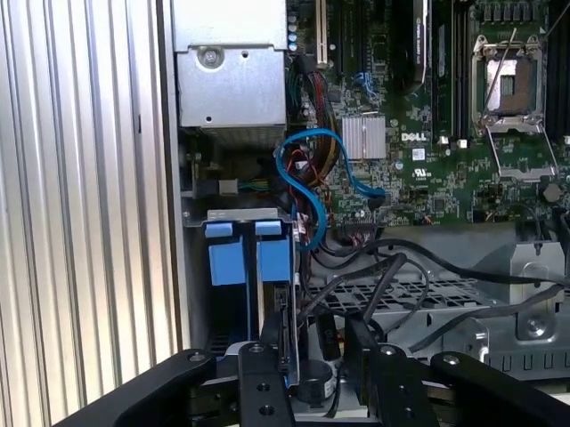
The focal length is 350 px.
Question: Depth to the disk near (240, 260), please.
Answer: about 22.5 centimeters

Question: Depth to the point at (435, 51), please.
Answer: about 34.4 centimeters

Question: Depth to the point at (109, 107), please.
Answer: about 35.5 centimeters

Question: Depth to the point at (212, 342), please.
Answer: about 29.9 centimeters

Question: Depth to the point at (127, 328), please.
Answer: about 37.1 centimeters

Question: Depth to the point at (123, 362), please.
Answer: about 37.3 centimeters

